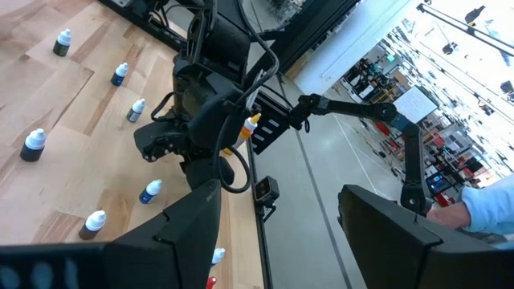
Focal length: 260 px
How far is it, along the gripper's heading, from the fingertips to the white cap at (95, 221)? 13.7 centimeters or so.
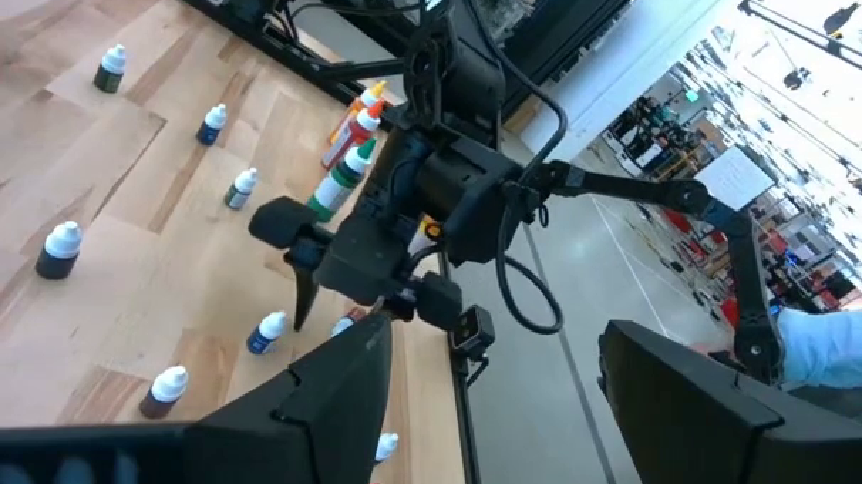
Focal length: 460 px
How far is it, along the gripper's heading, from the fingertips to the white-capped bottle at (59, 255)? 17.7 centimeters or so.
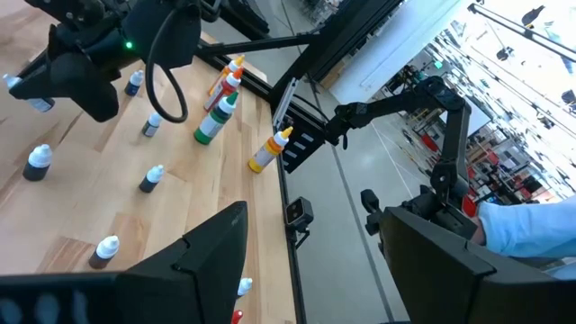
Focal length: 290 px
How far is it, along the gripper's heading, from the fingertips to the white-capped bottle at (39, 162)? 17.7 centimeters or so.
